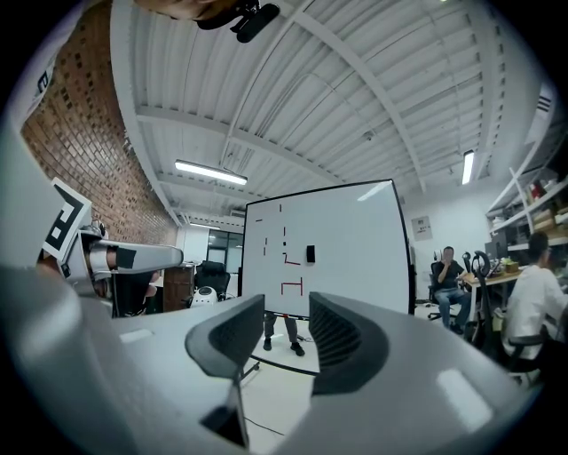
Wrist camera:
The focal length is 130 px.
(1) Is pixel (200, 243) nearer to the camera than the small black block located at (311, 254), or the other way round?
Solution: small black block located at (311, 254)
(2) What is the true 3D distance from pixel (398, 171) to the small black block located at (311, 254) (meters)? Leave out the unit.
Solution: 2.98
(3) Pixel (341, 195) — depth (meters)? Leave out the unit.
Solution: 0.88
